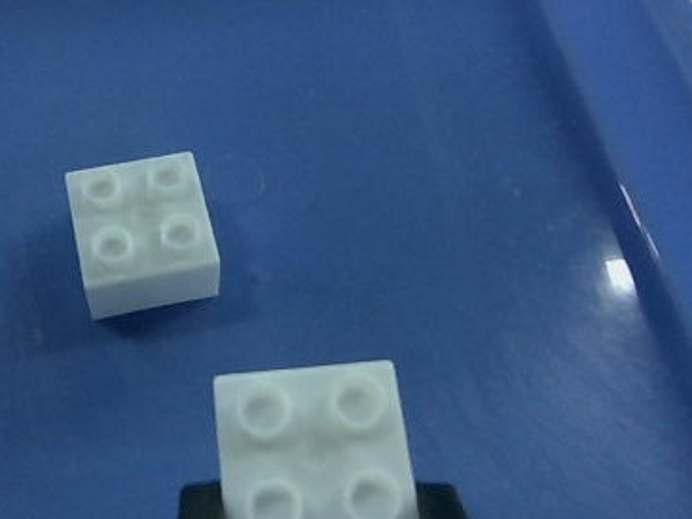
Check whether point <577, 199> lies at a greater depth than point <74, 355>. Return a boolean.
True
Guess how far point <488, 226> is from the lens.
Seen from the camera, point <488, 226> lies at a depth of 244 mm.
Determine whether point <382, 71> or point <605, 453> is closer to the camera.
For point <382, 71> versus point <605, 453>, closer to the camera is point <605, 453>.
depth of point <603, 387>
Along the camera's viewing axis, point <603, 387> is 229 mm out.
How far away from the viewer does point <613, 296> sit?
Point <613, 296> lies at roughly 240 mm from the camera.
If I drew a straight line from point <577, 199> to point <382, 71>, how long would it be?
Point <382, 71> lies at a distance from point <577, 199> of about 67 mm.
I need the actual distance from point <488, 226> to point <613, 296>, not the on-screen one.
Straight-line distance, point <488, 226> to point <613, 296>: 37 mm.
